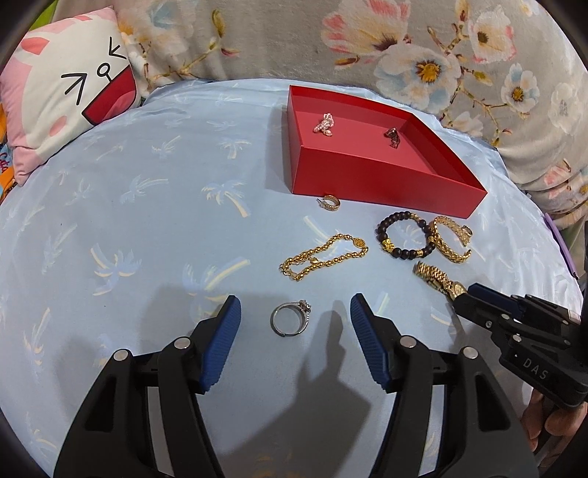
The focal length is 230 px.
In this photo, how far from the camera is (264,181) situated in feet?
0.678

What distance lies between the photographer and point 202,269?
0.136 m

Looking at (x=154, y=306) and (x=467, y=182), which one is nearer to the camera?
(x=154, y=306)

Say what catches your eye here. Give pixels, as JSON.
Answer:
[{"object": "silver stone-set ring", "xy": [290, 318]}]

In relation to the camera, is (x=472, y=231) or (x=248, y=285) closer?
(x=248, y=285)

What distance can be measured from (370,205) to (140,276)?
205 mm

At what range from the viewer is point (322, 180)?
19.0cm

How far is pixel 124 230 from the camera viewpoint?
14.2 centimetres

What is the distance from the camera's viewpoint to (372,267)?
160 mm

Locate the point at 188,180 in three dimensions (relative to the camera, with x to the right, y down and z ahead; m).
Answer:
(-0.100, -0.055, 0.193)

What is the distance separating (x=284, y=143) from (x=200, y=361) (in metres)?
0.257

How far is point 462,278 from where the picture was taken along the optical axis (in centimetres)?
16.8

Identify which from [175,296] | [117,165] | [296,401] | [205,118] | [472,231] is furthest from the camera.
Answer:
[205,118]

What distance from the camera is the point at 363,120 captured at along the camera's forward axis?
1.185ft

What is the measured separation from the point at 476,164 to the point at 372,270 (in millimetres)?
410

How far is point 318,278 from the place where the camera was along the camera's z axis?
0.147 meters

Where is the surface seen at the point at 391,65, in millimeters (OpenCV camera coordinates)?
(219, -389, 361)

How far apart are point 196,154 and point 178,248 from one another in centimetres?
13.4
